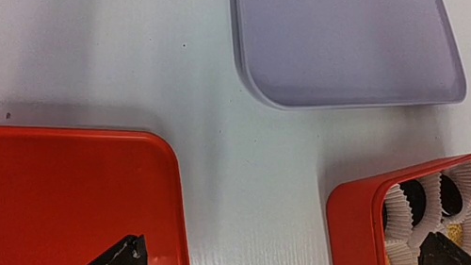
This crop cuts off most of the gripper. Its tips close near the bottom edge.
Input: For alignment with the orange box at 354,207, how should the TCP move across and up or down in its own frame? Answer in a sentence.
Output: Move the gripper 5.1 cm to the right and 7.9 cm down.
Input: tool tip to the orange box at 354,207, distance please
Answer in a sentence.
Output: That's about 13.7 cm.
